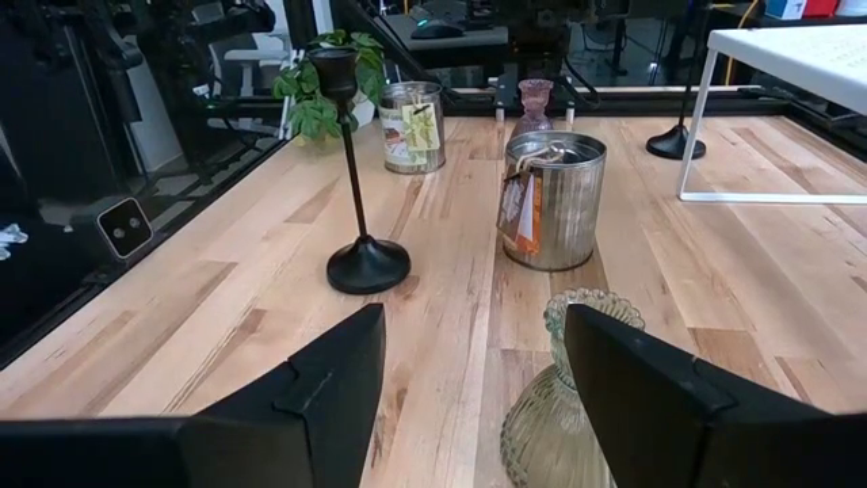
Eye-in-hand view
The slim black holder @ (369,266): how far in front of the fingers, along the direction the hand points? Reply in plain English.

22.1 cm in the pointing direction.

does the gripper need to shift right to line up with the slim black holder @ (369,266)

No

